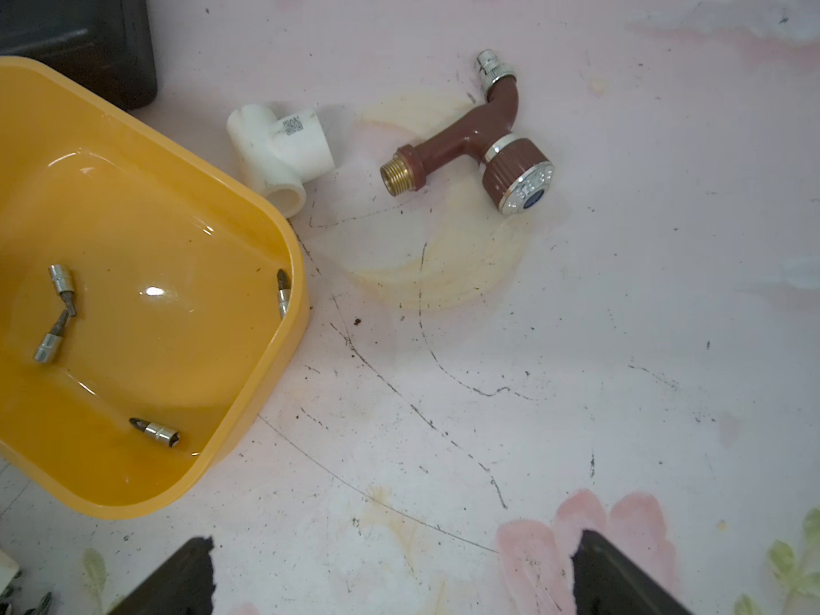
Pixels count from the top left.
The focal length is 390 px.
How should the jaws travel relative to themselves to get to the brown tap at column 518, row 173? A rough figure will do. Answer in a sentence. For the tool tip to get to the brown tap, move it 74 mm right, 66 mm up and 181 mm forward.
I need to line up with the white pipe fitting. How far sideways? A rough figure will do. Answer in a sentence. The left/right displacement of the white pipe fitting relative to the tool tip is 66 mm left.
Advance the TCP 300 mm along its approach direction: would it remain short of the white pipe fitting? nope
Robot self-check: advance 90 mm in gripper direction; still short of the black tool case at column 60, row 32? yep
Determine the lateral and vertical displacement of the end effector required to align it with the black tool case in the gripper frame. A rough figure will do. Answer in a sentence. In its own frame, the gripper should go toward the black tool case by 193 mm left and 135 mm up.
